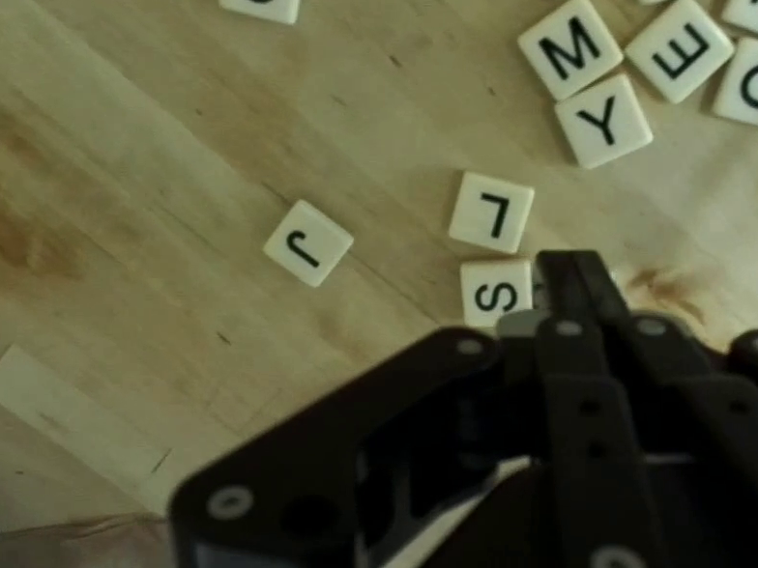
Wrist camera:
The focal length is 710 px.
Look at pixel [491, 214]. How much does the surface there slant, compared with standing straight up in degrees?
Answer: 90 degrees
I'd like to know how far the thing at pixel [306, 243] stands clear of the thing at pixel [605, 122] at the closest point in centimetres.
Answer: 6 cm
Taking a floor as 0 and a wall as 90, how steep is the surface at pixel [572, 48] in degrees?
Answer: 1 degree
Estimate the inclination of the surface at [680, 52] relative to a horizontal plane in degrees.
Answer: 2 degrees
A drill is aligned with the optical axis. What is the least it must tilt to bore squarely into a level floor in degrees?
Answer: 27 degrees
